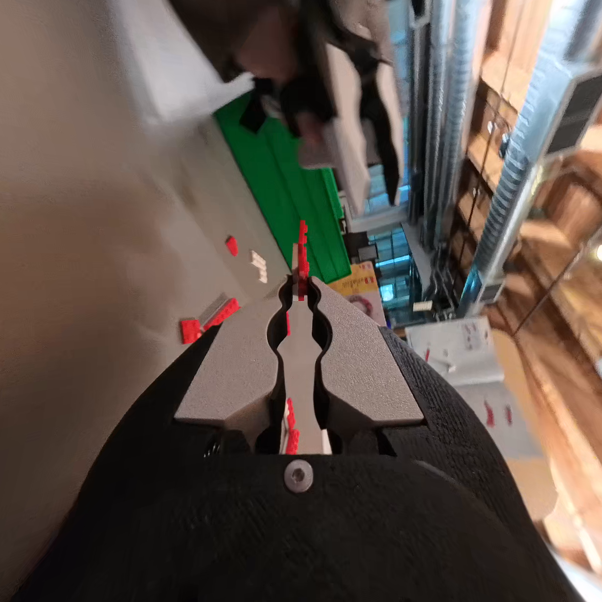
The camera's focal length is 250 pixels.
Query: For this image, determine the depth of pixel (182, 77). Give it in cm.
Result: 24.4 centimeters
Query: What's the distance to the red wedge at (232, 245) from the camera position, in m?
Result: 0.257 meters
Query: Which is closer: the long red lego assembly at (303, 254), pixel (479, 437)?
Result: pixel (479, 437)
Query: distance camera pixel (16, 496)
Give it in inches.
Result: 3.4 inches
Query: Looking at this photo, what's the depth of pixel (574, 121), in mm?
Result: 2045 millimeters
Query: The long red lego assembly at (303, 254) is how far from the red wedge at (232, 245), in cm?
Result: 13.1 centimeters
